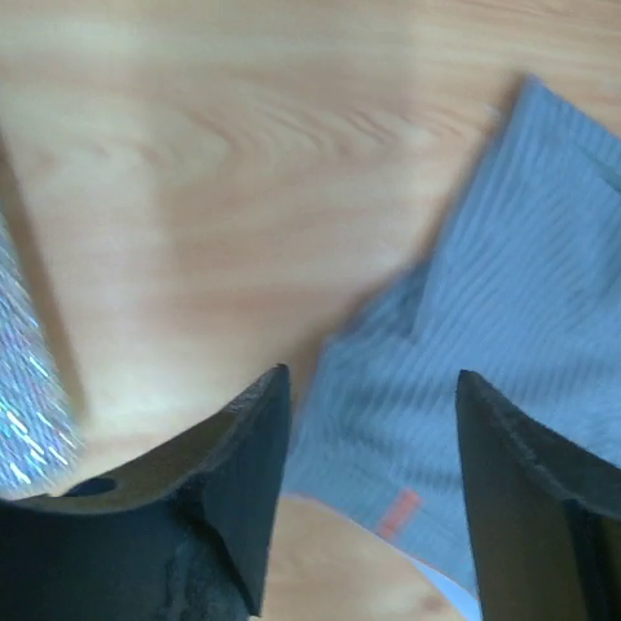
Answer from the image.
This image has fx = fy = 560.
Query: Where's the striped cloth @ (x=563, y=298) relative to the claw, left or right? Tell me briefly.
Result: Right, as far as I can tell.
Query: How far ahead, along the approach direction, is the striped cloth from the gripper fingers? Report lengths in cm. Tell me briefly.
Result: The striped cloth: 11.6 centimetres.
